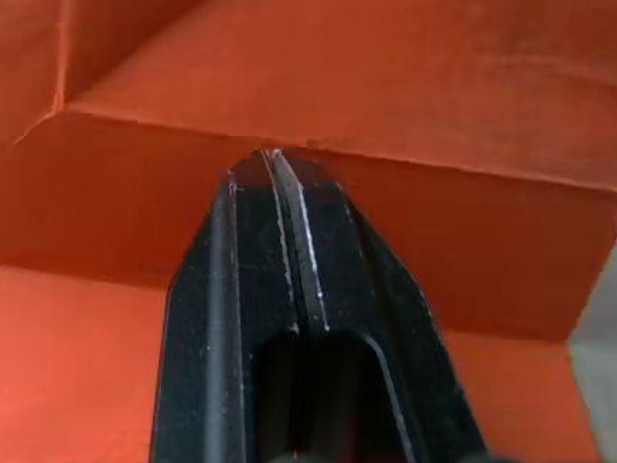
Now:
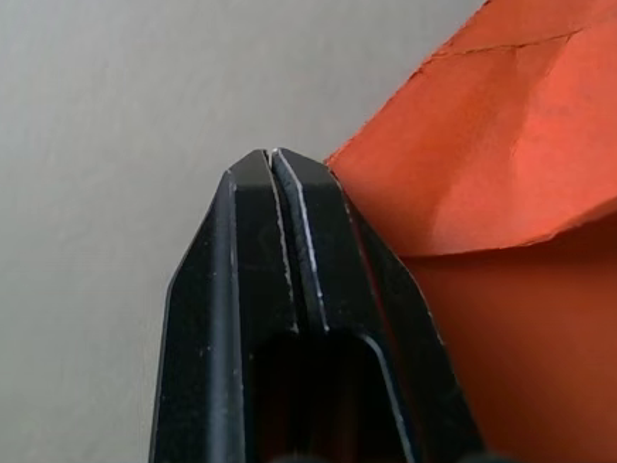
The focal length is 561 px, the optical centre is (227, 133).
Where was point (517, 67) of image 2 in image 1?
hidden
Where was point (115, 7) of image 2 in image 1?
hidden
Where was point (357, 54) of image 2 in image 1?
hidden
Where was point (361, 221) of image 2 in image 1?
on the gripper
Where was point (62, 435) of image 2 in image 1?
out of view
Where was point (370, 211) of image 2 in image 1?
on the gripper
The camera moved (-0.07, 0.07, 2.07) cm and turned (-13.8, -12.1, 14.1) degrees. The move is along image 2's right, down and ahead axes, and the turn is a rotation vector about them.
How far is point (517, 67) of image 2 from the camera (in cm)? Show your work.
In image 1: hidden, so can't triangulate
Depth ~ 9.2 cm
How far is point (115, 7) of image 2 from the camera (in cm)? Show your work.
In image 1: hidden, so can't triangulate
Depth ~ 13.2 cm
